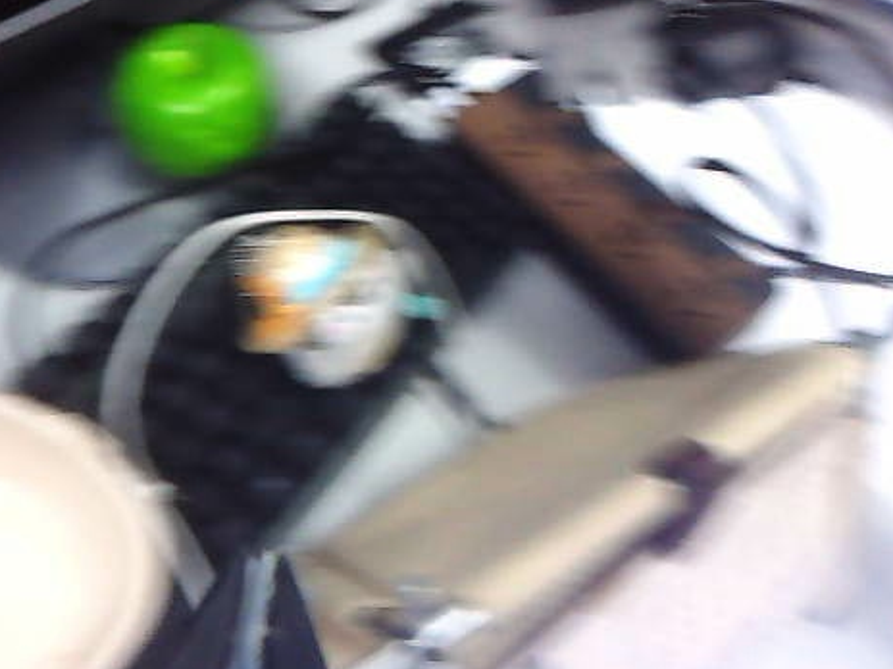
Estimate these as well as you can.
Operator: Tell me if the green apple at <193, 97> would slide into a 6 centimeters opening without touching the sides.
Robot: no
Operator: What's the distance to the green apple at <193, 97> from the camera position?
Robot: 43.3 centimeters
